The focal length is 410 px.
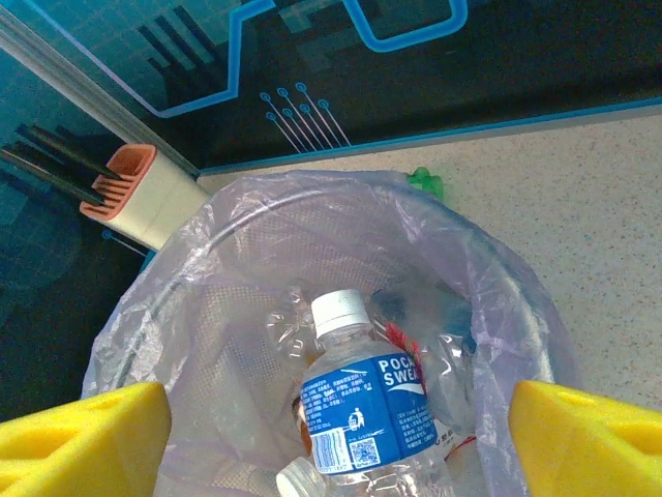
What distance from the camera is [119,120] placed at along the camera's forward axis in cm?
79.2

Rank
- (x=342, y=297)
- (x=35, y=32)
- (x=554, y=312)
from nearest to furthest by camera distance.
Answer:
(x=554, y=312)
(x=342, y=297)
(x=35, y=32)

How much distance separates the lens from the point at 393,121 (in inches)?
24.75

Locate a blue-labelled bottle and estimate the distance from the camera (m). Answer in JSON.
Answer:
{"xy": [362, 409], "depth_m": 0.184}

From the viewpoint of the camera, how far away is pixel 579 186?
1.502 ft

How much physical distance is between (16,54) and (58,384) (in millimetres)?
570

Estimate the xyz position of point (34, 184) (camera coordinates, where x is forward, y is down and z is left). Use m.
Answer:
(0.689, -0.117, 0.513)

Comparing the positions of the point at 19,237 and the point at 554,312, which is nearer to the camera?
the point at 554,312

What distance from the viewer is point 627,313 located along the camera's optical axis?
0.38m

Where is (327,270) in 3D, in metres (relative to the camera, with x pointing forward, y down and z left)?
(0.315, 0.014, 0.004)

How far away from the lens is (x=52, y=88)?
71.1 cm

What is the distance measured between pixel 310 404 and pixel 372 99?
506mm

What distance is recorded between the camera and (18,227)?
67.0cm

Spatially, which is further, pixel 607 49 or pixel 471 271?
pixel 607 49

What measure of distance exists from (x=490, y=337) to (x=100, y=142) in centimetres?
84.4

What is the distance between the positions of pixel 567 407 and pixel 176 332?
10.13 inches

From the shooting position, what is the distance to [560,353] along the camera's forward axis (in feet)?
0.48

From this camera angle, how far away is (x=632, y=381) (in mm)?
353
